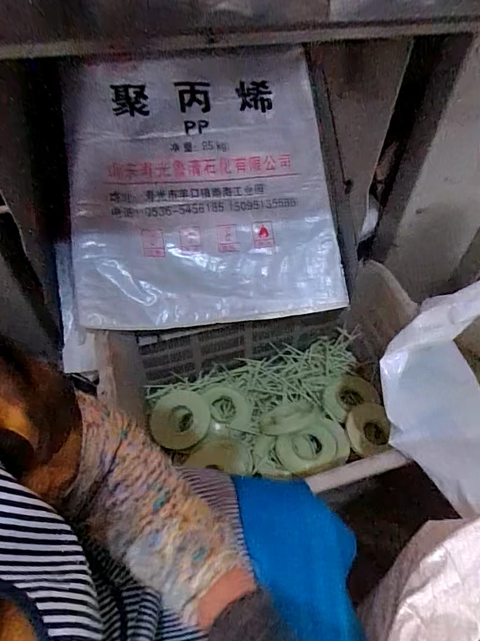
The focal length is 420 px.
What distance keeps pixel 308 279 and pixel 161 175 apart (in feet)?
1.299

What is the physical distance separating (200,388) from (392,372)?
47.2cm

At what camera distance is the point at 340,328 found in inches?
41.72

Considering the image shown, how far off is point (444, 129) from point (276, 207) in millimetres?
368

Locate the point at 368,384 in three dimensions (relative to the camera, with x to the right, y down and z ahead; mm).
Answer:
(309, 154, 1024)

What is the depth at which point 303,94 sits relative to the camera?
0.970 meters

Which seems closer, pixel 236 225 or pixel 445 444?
pixel 445 444

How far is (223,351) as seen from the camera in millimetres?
1006

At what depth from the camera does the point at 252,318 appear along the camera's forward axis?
92.1 centimetres

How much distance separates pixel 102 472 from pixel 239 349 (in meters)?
0.671

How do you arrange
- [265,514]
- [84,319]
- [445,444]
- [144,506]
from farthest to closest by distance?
[84,319] → [445,444] → [265,514] → [144,506]

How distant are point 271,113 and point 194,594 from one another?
94.0 centimetres

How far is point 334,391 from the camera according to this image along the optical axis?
1041 millimetres

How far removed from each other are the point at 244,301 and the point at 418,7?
57.3 cm

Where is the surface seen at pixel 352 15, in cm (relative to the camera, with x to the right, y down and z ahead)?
(13.6, -36.9, 51.4)

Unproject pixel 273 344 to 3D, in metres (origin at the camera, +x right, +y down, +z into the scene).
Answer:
(0.084, 0.061, 1.061)

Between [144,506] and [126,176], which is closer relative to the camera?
[144,506]

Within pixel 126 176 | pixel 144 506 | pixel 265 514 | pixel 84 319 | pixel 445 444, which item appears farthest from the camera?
pixel 126 176

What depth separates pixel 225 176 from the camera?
956 millimetres

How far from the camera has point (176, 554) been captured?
13.40 inches

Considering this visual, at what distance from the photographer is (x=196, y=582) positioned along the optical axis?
1.064ft

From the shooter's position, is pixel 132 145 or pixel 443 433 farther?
pixel 132 145

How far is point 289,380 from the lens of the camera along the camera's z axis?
1.061 m
